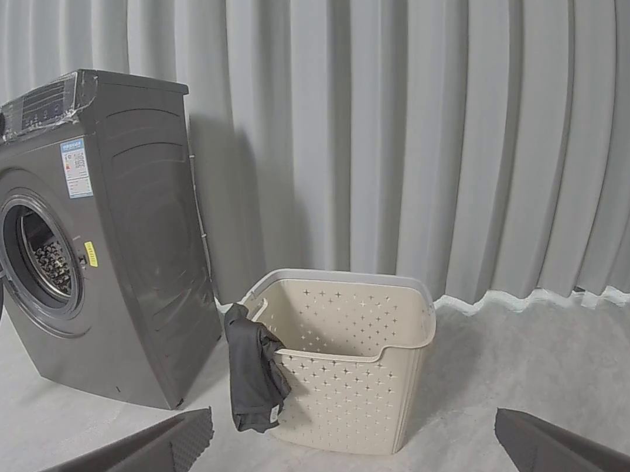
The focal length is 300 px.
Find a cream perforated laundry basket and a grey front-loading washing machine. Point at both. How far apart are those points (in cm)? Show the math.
Cream perforated laundry basket: at (351, 362), depth ≈ 51.9 cm
Grey front-loading washing machine: at (99, 232), depth ≈ 50.5 cm
Offset in the image plane ≈ 55.8 cm
Depth offset = 51.9 − 50.5 = 1.4 cm
Total distance = √(offset in the image plane² + depth offset²) = √(55.8² + 1.4²) = 55.8 cm
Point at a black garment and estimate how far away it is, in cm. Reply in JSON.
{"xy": [254, 365], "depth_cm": 50.4}
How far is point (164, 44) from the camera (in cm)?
84.2
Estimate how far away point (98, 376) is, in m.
0.684
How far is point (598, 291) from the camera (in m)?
1.173
